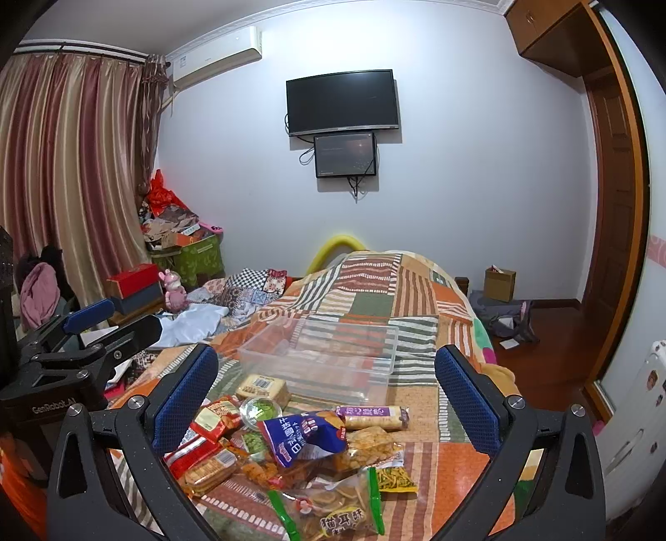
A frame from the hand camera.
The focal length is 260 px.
Operator: I want to know how far the surface at (x=187, y=166) is from the camera. Measure in meters. Digits only.
Robot: 1.84
Operator: the surface at (x=427, y=369) further from lens than the surface at (x=518, y=205)
Robot: no
Operator: what is distance of the surface at (x=328, y=248) to the camera
Measure in meters. Digits only.
Robot: 1.80
Operator: Depth-wise, which is further back, the surface at (x=394, y=416) or the surface at (x=407, y=93)?
Robot: surface at (x=407, y=93)
Operator: What depth does the camera see the surface at (x=366, y=485) at? Measure in meters. Digits only.
Robot: 0.19
